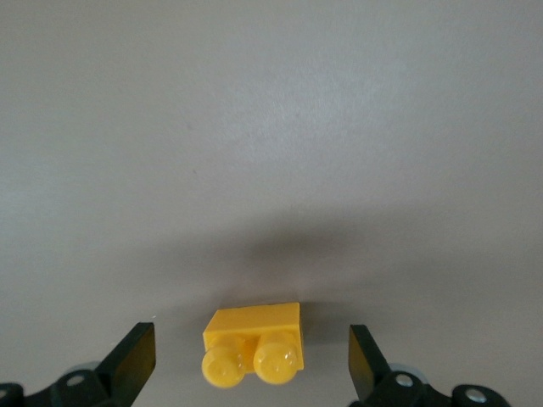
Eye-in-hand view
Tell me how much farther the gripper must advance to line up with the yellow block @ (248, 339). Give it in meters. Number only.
0.041
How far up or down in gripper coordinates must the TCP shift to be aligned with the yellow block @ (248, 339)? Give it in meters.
down 0.025
